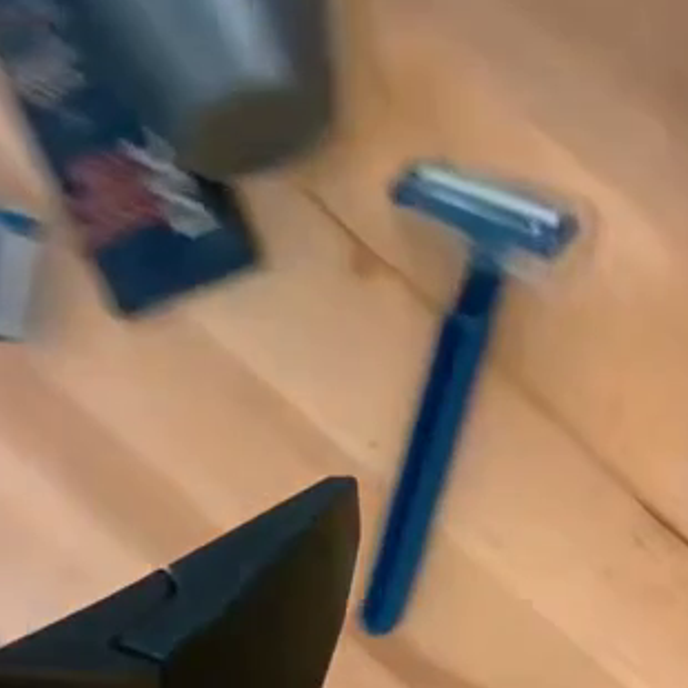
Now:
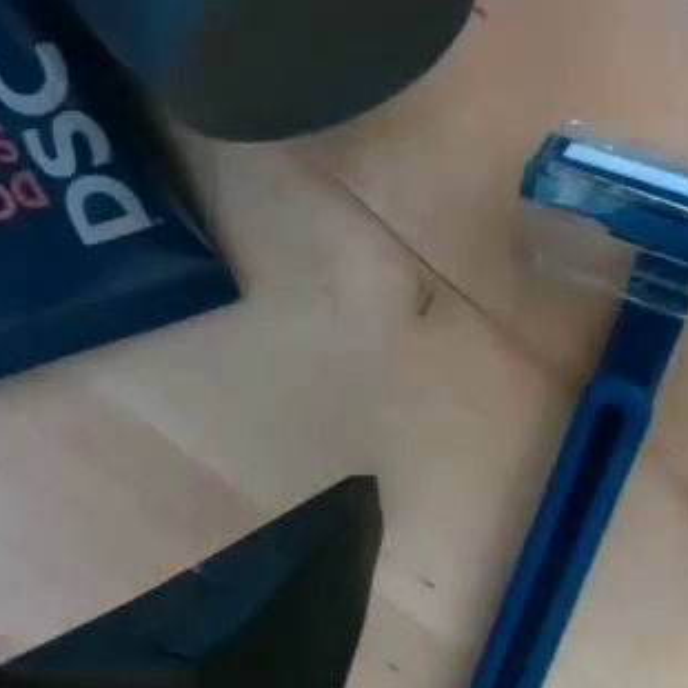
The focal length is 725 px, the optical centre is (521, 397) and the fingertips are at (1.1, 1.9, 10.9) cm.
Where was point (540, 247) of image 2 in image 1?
[418, 232]
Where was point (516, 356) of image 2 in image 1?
[417, 301]
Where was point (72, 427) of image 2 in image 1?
[183, 342]
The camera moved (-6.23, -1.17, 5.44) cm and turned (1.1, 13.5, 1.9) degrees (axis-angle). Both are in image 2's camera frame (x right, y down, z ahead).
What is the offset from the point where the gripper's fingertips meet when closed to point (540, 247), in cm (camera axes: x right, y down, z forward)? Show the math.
Match in image 1: (418, 232)
Lens distortion: small
Corrected for the turn = (418, 232) rotated by (-1.1, -13.5, -1.9) degrees = (229, 243)
Disparity in x = 229 - 540 = -311 px
Pixels from centre = 229 - 521 = -292 px
Depth = (focal length * move right - pixels from centre * move ahead) / disparity = (725 * (-6.23) - (-292) * 5.44) / (-311) = (-4516.75 - (-1588.48)) / (-311) = -2928.27 / (-311) = 9.4 cm
Right of the camera = (x - centre x) * depth / focal length = (540 - 521) * 9.4 / 725 = 0.2 cm
Down from the camera = (y - centre y) * depth / focal length = (247 - 397) * 9.4 / 725 = -1.9 cm
From the fingertips = (right, down, depth) - fingertips = (0.2, -1.9, 9.4) - (1.1, 1.9, 10.9) = (-0.9, -3.8, -1.5) cm
Between the fingers? no
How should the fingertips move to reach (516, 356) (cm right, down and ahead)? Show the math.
Match in image 1: (417, 301)
Lens distortion: small
Corrected for the turn = (417, 301) rotated by (-1.1, -13.5, -1.9) degrees = (230, 316)
Disparity in x = 230 - 516 = -286 px
Pixels from centre = 230 - 521 = -291 px
Depth = (focal length * move right - pixels from centre * move ahead) / disparity = (725 * (-6.23) - (-291) * 5.44) / (-286) = (-4516.75 - (-1583.04)) / (-286) = -2933.71 / (-286) = 10.3 cm
Right of the camera = (x - centre x) * depth / focal length = (516 - 521) * 10.3 / 725 = -0.1 cm
Down from the camera = (y - centre y) * depth / focal length = (356 - 397) * 10.3 / 725 = -0.6 cm
From the fingertips = (right, down, depth) - fingertips = (-0.1, -0.6, 10.3) - (1.1, 1.9, 10.9) = (-1.2, -2.5, -0.6) cm
Between the fingers? no
